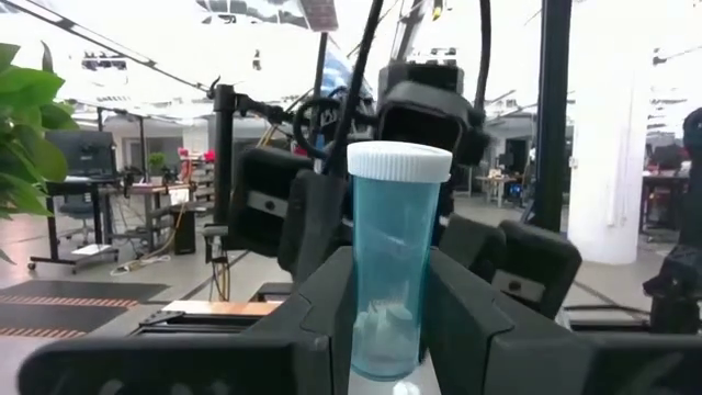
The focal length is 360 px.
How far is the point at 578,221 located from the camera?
3.780m

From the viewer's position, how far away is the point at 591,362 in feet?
0.123

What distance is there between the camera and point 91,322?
252.3 cm

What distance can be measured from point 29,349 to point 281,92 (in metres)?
3.453

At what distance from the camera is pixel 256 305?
0.760 meters

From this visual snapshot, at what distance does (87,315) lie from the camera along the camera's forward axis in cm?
261.9

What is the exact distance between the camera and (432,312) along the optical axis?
8.8 centimetres

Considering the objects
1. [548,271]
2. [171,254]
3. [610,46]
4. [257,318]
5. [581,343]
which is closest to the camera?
[581,343]

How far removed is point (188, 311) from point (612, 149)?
410.4 cm

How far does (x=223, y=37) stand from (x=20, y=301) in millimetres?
3266

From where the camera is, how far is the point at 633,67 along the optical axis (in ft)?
11.034

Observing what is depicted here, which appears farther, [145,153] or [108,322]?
[145,153]

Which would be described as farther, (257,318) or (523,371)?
(257,318)

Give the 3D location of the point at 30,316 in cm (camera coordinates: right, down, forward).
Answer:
(-240.8, 86.1, 261.2)

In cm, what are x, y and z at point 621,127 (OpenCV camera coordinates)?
(262.0, -71.5, 344.3)

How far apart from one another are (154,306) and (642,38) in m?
4.943

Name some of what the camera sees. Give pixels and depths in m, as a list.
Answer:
- medicine bottle (396, 252): 0.089 m

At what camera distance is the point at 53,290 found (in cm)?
308.3
